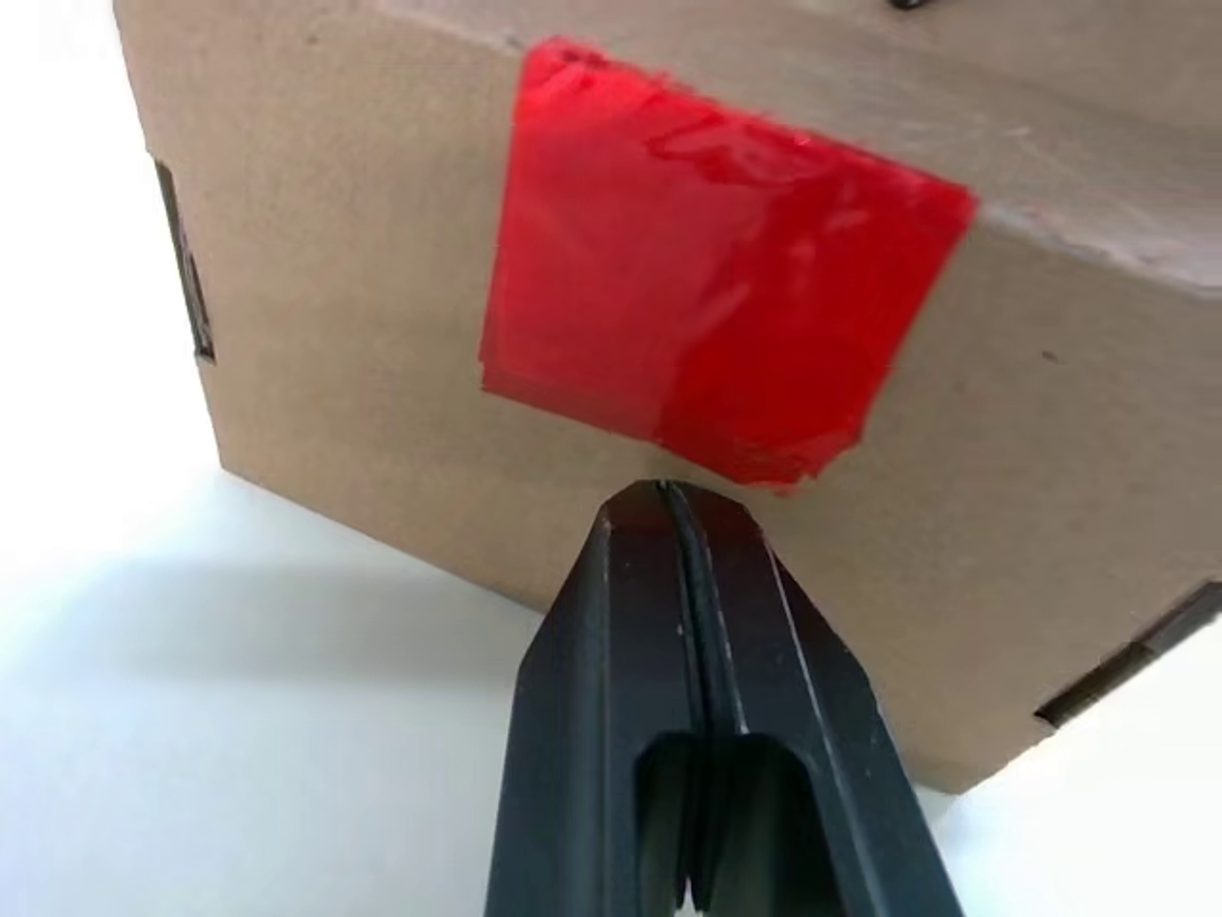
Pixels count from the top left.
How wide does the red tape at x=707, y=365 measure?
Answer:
Best guess: 1.6 inches.
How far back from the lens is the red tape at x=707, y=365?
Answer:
I'd estimate 3.1 inches.
